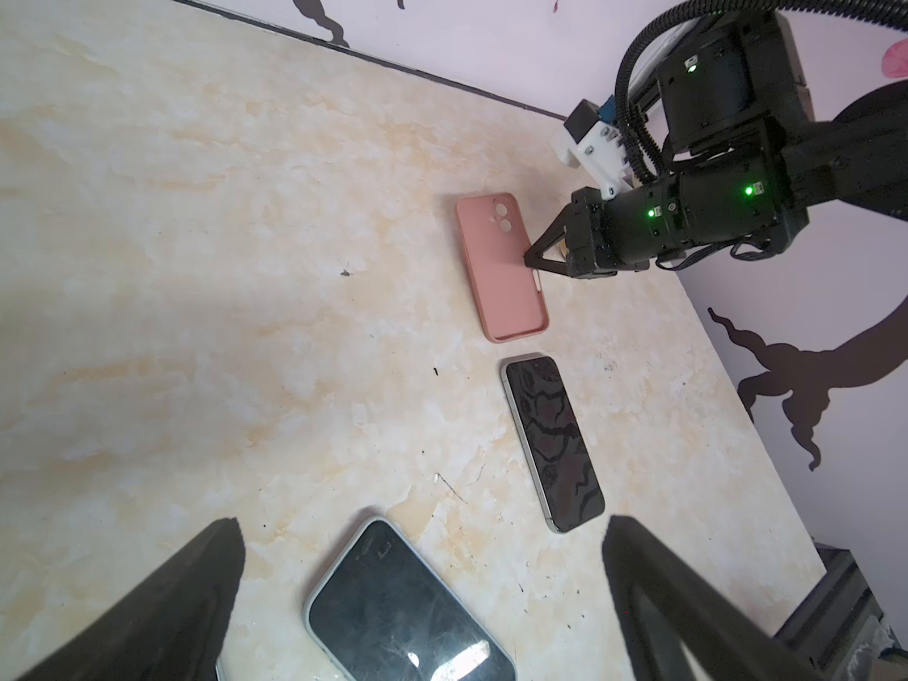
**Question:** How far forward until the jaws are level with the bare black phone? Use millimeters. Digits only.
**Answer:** 216

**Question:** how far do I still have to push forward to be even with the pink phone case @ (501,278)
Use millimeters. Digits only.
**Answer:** 331

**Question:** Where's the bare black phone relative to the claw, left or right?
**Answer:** right

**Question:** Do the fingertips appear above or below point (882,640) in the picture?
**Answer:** above

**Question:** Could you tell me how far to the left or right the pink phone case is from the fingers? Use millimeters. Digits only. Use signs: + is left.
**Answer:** -90

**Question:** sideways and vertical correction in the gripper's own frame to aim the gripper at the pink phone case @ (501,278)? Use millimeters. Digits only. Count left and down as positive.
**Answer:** -90, 56

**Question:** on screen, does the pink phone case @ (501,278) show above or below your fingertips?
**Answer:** above

